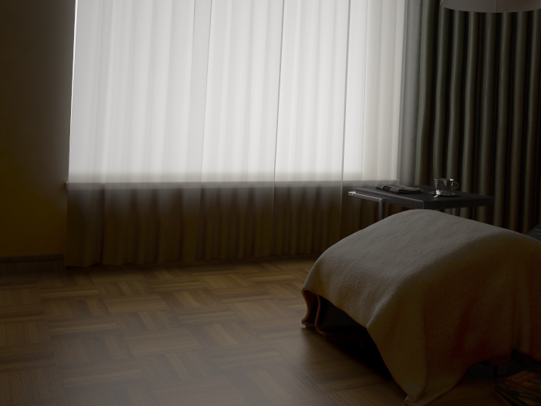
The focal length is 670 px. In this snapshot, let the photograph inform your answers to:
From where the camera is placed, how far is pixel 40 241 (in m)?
3.66

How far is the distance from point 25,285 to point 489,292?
225 cm

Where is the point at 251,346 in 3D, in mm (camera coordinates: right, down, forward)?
(-68, 548, 2684)

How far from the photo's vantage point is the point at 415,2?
4.21 m

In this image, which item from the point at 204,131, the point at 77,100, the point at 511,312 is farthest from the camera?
the point at 204,131

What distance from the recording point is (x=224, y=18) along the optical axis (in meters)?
3.75

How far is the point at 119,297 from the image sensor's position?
3285 millimetres

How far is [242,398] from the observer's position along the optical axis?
2.23 meters

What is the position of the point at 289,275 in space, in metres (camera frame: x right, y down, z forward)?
(0.11, 0.40, 3.78)

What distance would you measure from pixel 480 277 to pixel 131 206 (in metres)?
2.06

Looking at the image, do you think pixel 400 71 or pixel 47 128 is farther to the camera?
pixel 400 71

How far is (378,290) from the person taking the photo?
2.35 m

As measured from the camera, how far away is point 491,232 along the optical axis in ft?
7.95

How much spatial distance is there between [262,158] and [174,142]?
0.53m

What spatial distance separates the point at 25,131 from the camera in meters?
3.55

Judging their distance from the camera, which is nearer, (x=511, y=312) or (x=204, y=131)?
(x=511, y=312)

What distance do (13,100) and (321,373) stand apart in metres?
2.16

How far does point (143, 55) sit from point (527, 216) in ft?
8.22

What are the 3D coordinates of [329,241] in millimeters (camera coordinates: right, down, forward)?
(367, 237, 4215)

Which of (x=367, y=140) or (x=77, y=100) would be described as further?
(x=367, y=140)

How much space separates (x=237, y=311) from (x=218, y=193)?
98 cm

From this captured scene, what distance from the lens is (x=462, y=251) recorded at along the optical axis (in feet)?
7.68

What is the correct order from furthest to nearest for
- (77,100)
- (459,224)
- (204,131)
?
(204,131) > (77,100) > (459,224)
